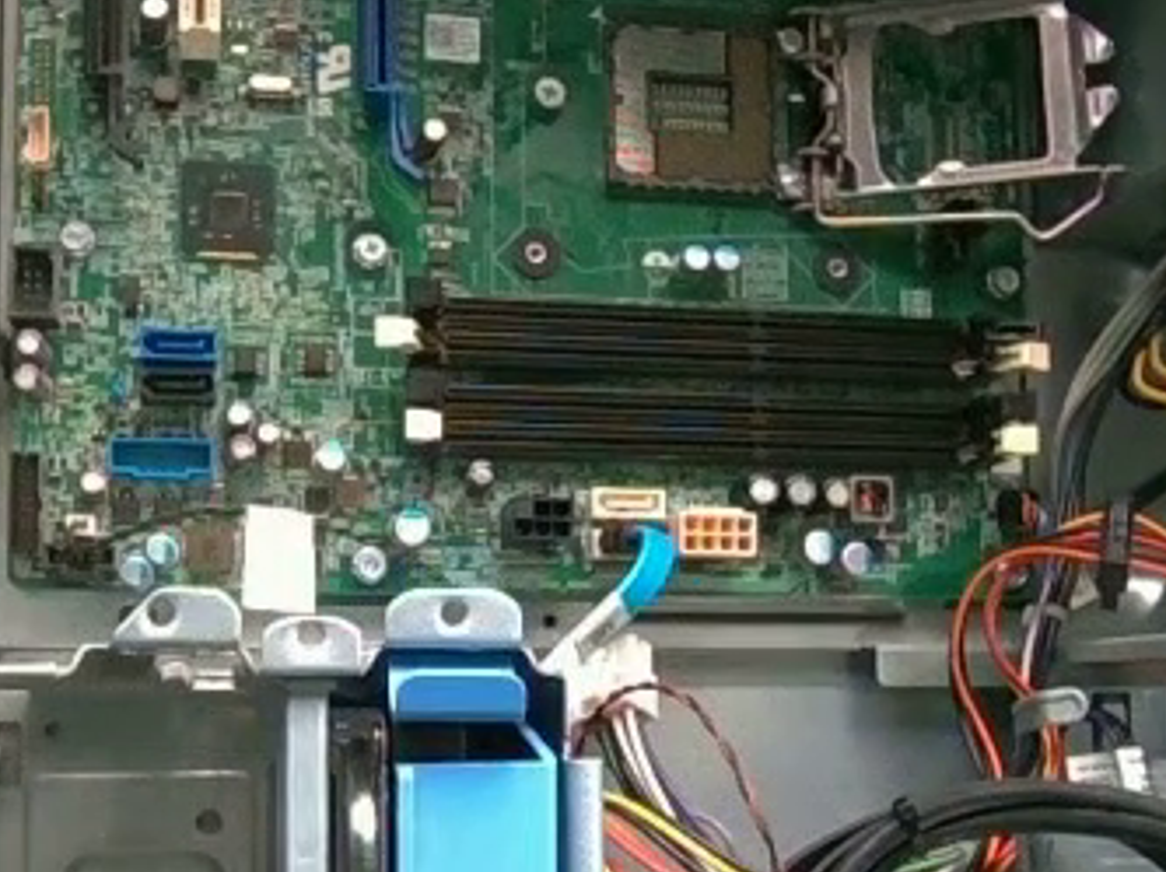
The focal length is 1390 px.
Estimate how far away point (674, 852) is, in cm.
26.2
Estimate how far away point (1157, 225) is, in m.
0.34
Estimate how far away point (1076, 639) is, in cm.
32.8
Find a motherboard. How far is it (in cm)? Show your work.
Position in the image: (460, 239)
Edge pixels: (20, 181), (1011, 187)
Apparent size = sqrt((1011 - 20)**2 + (187 - 181)**2) = 991 px
Actual size ~ 23.2 cm
Depth = focal length * actual size / apparent size = 1390 * 23.2 / 991 = 32.5 cm
